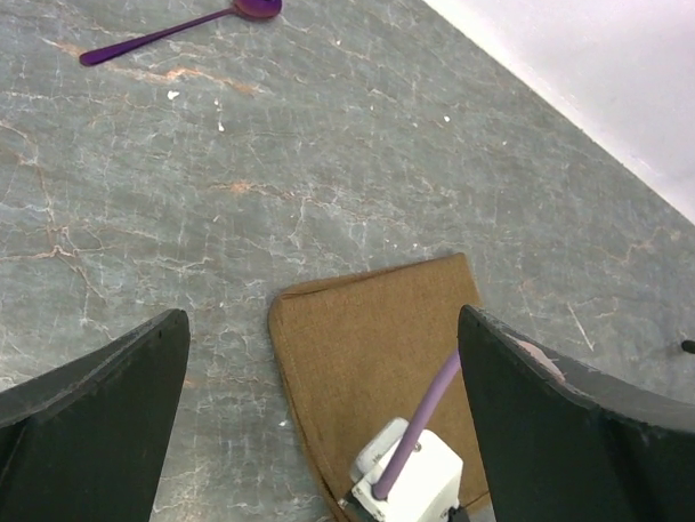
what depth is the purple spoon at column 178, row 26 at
430 mm
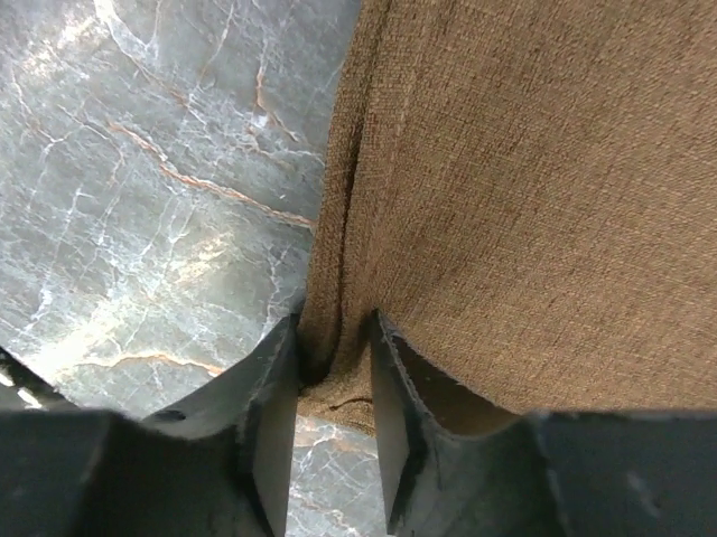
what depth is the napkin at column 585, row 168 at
133 mm
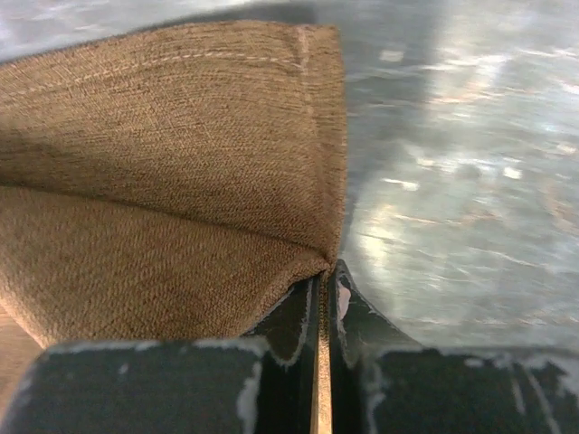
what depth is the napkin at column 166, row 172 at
133 mm
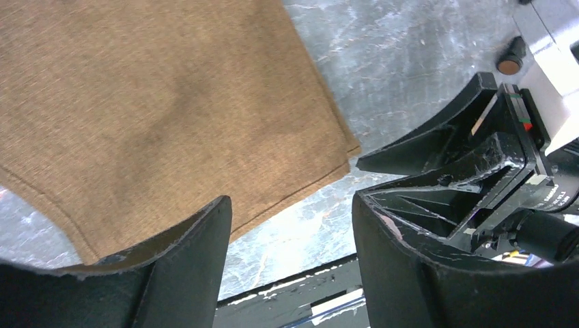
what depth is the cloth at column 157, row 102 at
229 mm
